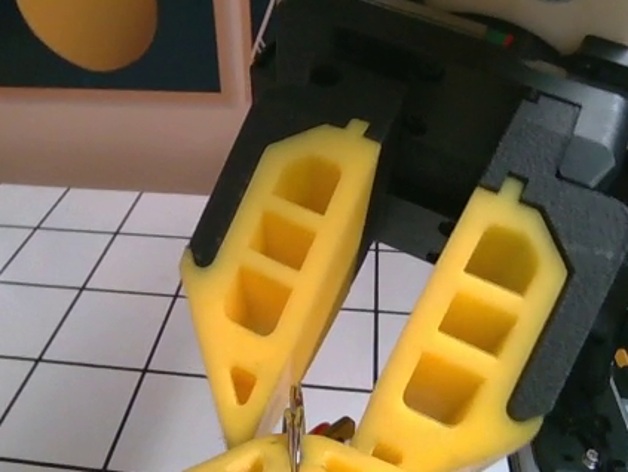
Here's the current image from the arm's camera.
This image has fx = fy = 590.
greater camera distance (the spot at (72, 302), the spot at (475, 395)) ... The spot at (72, 302).
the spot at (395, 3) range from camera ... 12.4 centimeters.
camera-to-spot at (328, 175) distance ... 11.2 centimeters.
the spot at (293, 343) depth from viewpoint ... 10.0 centimeters.
